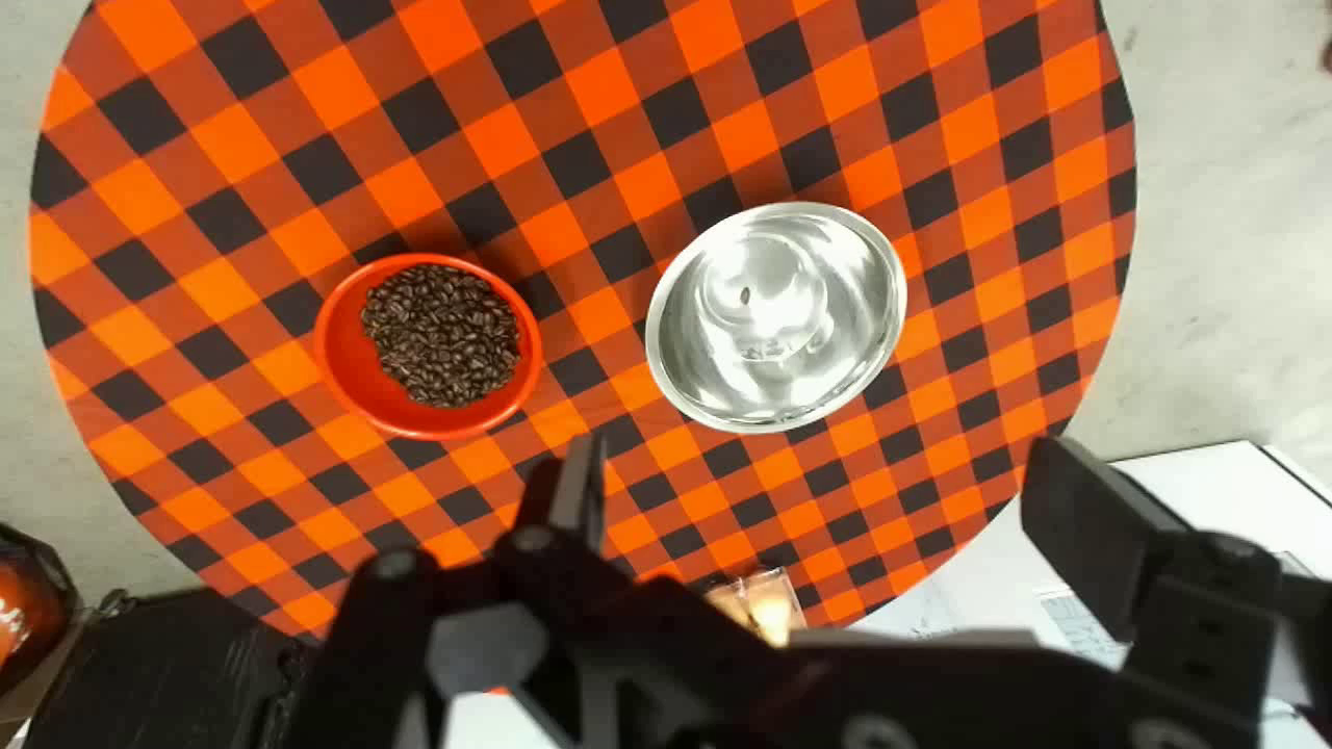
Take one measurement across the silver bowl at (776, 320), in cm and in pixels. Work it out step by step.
Physical size ≈ 19.9 cm
Edges: (645, 351), (905, 286)
Size in the image = √((905 − 645)² + (351 − 286)²) = 268 px
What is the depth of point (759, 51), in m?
0.53
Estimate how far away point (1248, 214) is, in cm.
144.8
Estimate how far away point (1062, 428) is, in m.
0.78
